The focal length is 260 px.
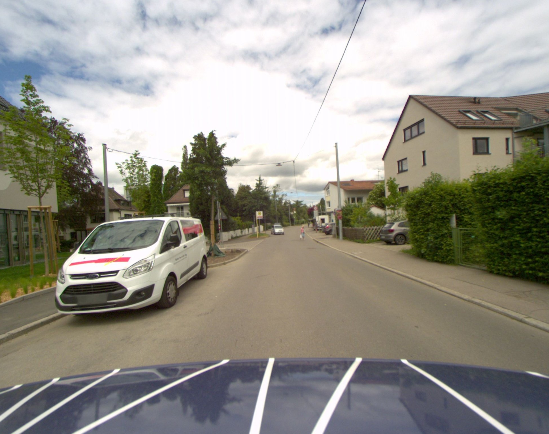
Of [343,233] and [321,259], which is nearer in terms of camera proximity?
[321,259]

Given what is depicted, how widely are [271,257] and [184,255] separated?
7.68 metres

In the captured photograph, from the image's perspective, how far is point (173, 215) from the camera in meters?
43.9

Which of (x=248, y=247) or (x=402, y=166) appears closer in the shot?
(x=248, y=247)

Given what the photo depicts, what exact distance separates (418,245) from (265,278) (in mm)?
6073

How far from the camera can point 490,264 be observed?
669cm

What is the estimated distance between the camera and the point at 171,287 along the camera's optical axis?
17.5ft

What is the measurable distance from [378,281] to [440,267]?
2.72 m

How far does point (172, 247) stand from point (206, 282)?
3.10 metres

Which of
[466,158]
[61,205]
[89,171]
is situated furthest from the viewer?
[89,171]

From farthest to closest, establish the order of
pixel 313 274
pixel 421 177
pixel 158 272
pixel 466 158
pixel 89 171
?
pixel 89 171 → pixel 421 177 → pixel 466 158 → pixel 313 274 → pixel 158 272

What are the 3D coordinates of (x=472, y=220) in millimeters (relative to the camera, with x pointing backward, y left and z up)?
(-8453, -6429, -130)

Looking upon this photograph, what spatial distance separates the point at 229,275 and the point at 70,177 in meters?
34.6

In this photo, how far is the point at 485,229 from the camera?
671 centimetres

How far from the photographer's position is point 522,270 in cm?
576

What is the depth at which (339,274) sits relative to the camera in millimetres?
8626

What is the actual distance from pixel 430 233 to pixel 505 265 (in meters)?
3.03

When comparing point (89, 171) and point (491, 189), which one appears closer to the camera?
point (491, 189)

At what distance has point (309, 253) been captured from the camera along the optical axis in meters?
15.5

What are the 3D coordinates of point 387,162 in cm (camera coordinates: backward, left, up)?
(-2876, -1240, 588)

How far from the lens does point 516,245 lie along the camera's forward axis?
5.82m

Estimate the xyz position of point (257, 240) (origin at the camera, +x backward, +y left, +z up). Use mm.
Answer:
(-29849, 1995, -2773)

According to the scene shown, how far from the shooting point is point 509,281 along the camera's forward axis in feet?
20.1
